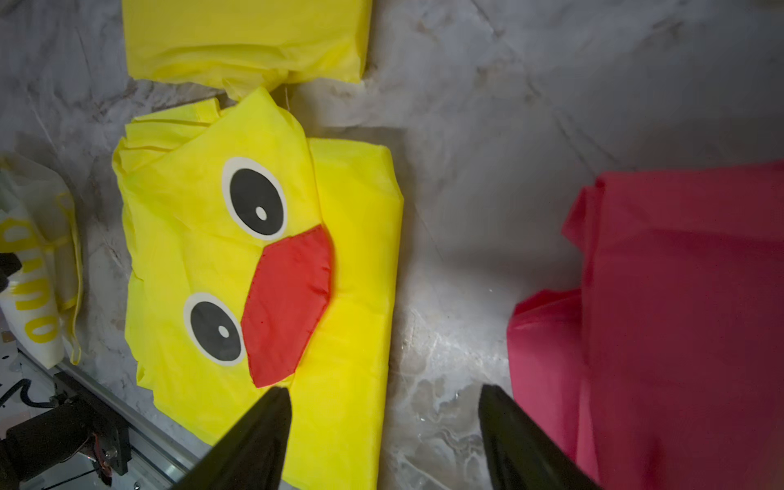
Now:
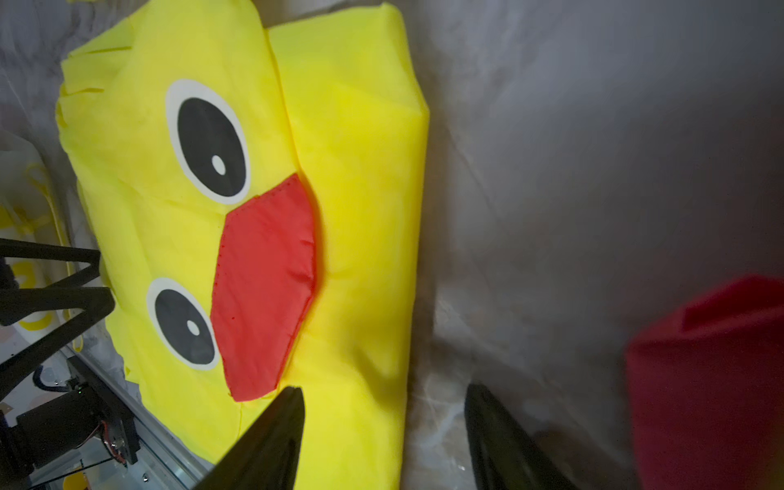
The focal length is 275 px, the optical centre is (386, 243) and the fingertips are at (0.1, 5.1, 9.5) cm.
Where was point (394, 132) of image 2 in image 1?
[385, 209]
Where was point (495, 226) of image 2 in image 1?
[440, 260]
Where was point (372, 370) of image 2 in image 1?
[365, 356]
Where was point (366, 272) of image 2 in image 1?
[364, 289]
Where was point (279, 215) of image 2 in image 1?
[306, 250]
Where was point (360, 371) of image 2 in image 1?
[357, 356]
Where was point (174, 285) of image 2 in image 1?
[210, 298]
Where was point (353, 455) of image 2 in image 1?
[349, 417]
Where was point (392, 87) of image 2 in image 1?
[384, 187]
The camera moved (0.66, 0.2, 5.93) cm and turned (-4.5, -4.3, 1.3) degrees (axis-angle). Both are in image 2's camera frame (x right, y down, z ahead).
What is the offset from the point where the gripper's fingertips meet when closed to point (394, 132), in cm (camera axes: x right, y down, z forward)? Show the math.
In image 1: (385, 209)
Lens distortion: small
Corrected for the turn = (385, 209) rotated by (4.5, 4.3, -1.3) degrees = (405, 186)
Disparity in y = 186 - 132 = 54 px
Pixels from centre = 186 - 243 = -57 px
Depth = (focal length * move down - pixels from centre * move ahead) / disparity = (275 * 0.2 - (-57) * 5.93) / 54 = (55 - (-338.01)) / 54 = 393.01 / 54 = 7.3 cm
Right of the camera = (x - centre x) * depth / focal length = (394 - 386) * 7.3 / 275 = 0.2 cm
Down from the camera = (y - centre y) * depth / focal length = (132 - 243) * 7.3 / 275 = -2.9 cm
Offset = (right, down, depth) - fingertips = (0.2, -2.9, 7.3) - (0.1, 5.1, 9.5) = (0.1, -8.0, -2.2) cm
Is that point where the fingertips would close? no
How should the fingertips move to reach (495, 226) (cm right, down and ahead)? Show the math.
In image 1: (440, 260)
Lens distortion: small
Corrected for the turn = (440, 260) rotated by (4.5, 4.3, -1.3) degrees = (462, 237)
Disparity in x = 462 - 495 = -33 px
Pixels from centre = 462 - 386 = 76 px
Depth = (focal length * move right - pixels from centre * move ahead) / disparity = (275 * 0.66 - 76 * 5.93) / (-33) = (181.5 - 450.68) / (-33) = -269.18 / (-33) = 8.2 cm
Right of the camera = (x - centre x) * depth / focal length = (495 - 386) * 8.2 / 275 = 3.3 cm
Down from the camera = (y - centre y) * depth / focal length = (226 - 243) * 8.2 / 275 = -0.5 cm
Offset = (right, down, depth) - fingertips = (3.3, -0.5, 8.2) - (0.1, 5.1, 9.5) = (3.2, -5.6, -1.3) cm
Is that point where the fingertips would close? no
